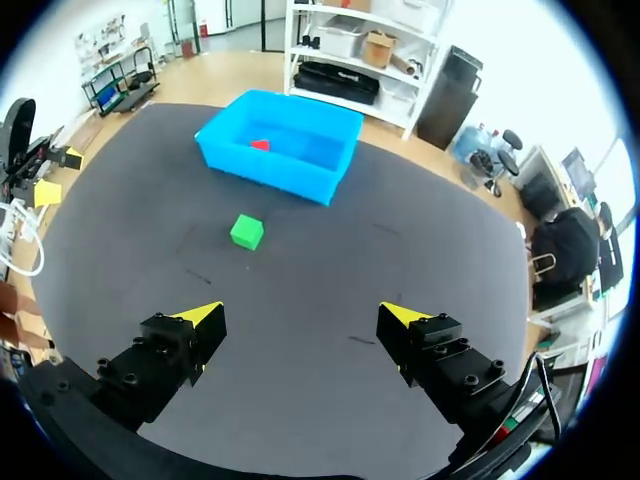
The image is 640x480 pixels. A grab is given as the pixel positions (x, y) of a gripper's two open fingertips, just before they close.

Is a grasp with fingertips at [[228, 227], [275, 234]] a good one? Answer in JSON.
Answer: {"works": true}

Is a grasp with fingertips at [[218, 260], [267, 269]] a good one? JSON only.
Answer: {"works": false, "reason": "misses"}

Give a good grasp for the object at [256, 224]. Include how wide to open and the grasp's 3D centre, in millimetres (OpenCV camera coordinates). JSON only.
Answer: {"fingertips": [[231, 224], [271, 241]], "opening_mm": 62, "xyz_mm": [-77, 0, 273]}

